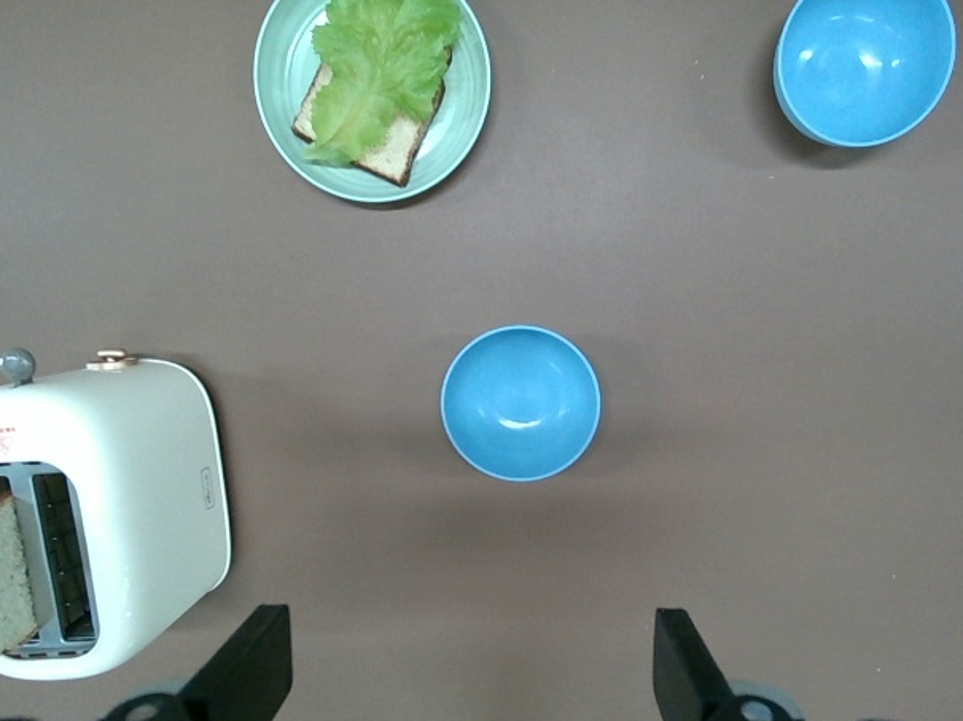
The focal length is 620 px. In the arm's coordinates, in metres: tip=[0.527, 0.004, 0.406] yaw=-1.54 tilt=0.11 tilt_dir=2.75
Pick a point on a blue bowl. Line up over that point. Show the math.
Blue bowl: at (521, 397)
Going straight down, the gripper lands at: (522, 375)
Error right in the picture ≈ -0.002 m
Error up in the picture ≈ -0.019 m
Picture right, in the arm's axes = (cos(yaw), sin(yaw)) = (cos(-1.54), sin(-1.54)) = (0.031, -1.000)
Picture up, in the arm's axes = (-sin(yaw), cos(yaw)) = (1.000, 0.031)
Move = error right × picture right + error up × picture up = -0.002 × (0.031, -1.000) + (-0.019) × (1.000, 0.031) = (-0.019, 0.001) m
Goal = tip + move = (0.527, 0.004) + (-0.019, 0.001) = (0.508, 0.005) m
Distance to move = √((-0.019)² + 0.001²) = 0.019 m
Lined up before the move (within 0.02 m)? 0.019 < 0.02, so yes
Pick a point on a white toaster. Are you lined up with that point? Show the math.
White toaster: at (112, 462)
Going straight down, the gripper lands at: (522, 375)
Error right in the picture ≈ -0.284 m
Error up in the picture ≈ -0.034 m
Picture right, in the arm's axes = (cos(yaw), sin(yaw)) = (cos(-1.54), sin(-1.54)) = (0.031, -1.000)
Picture up, in the arm's axes = (-sin(yaw), cos(yaw)) = (1.000, 0.031)
Move = error right × picture right + error up × picture up = -0.284 × (0.031, -1.000) + (-0.034) × (1.000, 0.031) = (-0.043, 0.283) m
Goal = tip + move = (0.527, 0.004) + (-0.043, 0.283) = (0.484, 0.287) m
Distance to move = √((-0.043)² + 0.283²) = 0.286 m
Lined up (within 0.02 m)? 0.286 ≥ 0.02, so no
